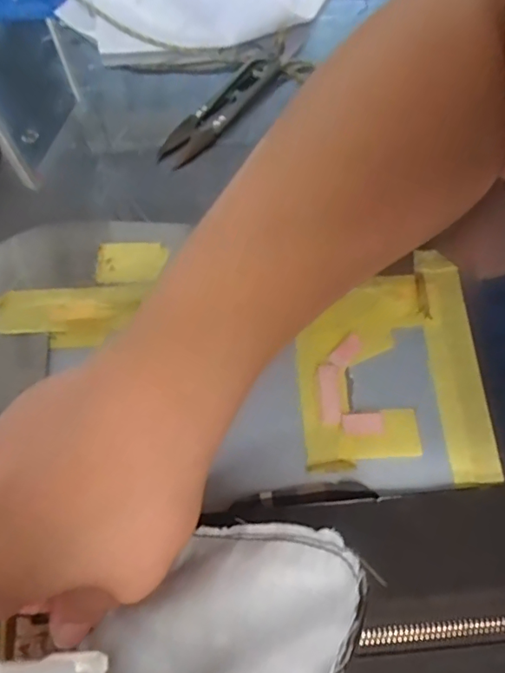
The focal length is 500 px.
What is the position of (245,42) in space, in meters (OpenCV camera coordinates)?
(-0.005, -0.198, 0.338)

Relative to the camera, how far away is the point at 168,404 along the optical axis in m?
0.174

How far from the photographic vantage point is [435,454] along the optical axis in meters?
0.254

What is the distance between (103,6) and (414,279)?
26.6cm

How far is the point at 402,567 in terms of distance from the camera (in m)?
0.233

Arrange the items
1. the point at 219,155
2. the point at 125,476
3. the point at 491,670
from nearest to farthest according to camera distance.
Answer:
the point at 125,476, the point at 491,670, the point at 219,155

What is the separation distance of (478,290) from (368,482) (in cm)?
17.0

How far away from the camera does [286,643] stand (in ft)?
0.506

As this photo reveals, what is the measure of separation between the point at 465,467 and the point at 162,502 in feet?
0.526

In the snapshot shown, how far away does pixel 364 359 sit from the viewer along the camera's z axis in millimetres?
270

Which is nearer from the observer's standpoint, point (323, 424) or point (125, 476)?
point (125, 476)

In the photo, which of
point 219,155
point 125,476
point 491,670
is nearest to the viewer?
point 125,476

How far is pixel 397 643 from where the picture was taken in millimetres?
223

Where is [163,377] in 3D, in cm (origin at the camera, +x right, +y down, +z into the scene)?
(-3.1, 1.4, 17.5)

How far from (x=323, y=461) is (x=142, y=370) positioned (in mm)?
117

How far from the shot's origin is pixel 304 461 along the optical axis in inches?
9.86

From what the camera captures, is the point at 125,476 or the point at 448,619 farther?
the point at 448,619

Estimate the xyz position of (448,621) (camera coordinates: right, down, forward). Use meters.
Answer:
(0.089, 0.130, 0.228)

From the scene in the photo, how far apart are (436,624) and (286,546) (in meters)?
0.110

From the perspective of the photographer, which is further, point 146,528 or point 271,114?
point 271,114

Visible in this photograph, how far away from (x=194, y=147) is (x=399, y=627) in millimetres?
283

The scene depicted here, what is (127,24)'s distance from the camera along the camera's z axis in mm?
324

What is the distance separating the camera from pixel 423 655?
8.72 inches
